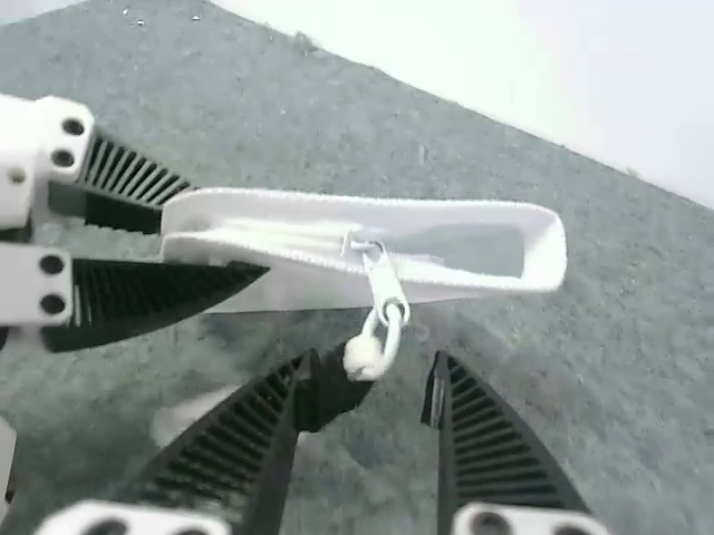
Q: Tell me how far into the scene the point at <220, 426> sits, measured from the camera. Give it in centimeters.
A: 9.6 centimetres
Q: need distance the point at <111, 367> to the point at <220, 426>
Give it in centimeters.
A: 25.0 centimetres
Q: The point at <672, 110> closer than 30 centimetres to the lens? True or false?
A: false
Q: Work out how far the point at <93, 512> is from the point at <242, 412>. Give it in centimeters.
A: 3.5 centimetres
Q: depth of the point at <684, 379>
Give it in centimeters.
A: 35.3 centimetres
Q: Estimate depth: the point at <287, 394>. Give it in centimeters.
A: 11.1 centimetres
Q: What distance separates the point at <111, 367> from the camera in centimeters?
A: 30.8 centimetres
